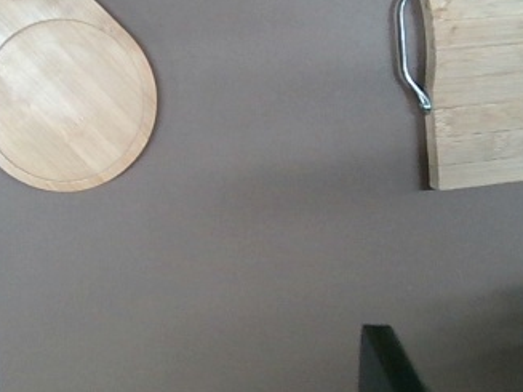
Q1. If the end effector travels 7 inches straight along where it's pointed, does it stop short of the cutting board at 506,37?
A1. Yes.

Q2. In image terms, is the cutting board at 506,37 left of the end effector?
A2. No.

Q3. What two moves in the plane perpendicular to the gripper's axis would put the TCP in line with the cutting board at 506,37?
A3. Right 9.2 inches; up 4.0 inches.

